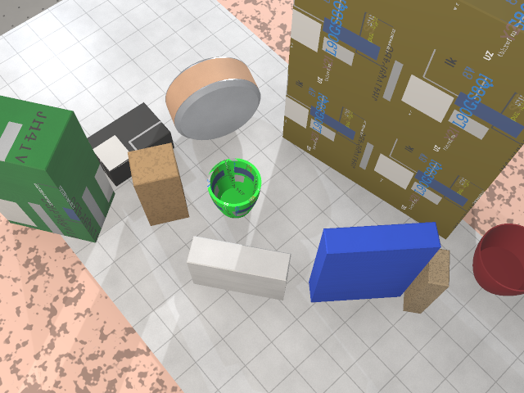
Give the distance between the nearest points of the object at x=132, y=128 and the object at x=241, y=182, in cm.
6.3
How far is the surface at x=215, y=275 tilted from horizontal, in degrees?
90
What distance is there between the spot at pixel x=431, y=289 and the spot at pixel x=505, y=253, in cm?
12.1
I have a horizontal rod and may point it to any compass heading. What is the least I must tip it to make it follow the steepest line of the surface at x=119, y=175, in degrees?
90
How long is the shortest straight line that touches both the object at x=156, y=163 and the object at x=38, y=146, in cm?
2.8
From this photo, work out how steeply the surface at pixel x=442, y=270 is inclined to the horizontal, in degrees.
0
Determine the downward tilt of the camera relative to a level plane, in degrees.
64
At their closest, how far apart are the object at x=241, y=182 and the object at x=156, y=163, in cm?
2.1
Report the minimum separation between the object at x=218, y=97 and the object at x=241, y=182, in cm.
4.7
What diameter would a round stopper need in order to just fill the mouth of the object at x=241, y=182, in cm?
4.2
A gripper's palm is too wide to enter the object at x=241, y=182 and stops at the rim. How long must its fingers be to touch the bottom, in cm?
3.9
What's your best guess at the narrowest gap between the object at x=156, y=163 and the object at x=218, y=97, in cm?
4.0
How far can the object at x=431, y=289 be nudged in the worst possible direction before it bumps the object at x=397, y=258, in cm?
0.3
